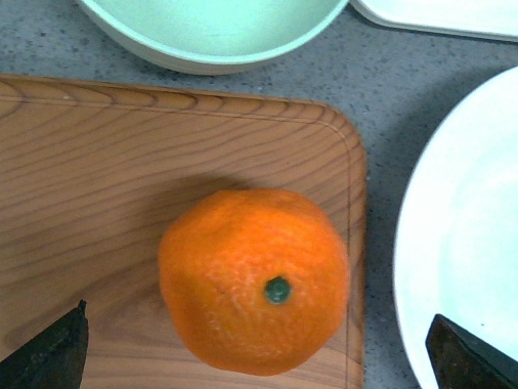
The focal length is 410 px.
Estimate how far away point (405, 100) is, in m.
0.232
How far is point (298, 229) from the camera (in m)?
0.135
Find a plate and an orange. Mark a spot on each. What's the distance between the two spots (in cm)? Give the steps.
Plate: pixel (485, 225), depth ≈ 23.6 cm
Orange: pixel (253, 281), depth ≈ 13.0 cm
Gap across the image ≈ 14.7 cm
Depth gap = 23.6 − 13.0 = 10.6 cm
Total distance = √(gap across the image² + depth gap²) = √(14.7² + 10.6²) = 18.1 cm
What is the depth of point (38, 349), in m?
0.082
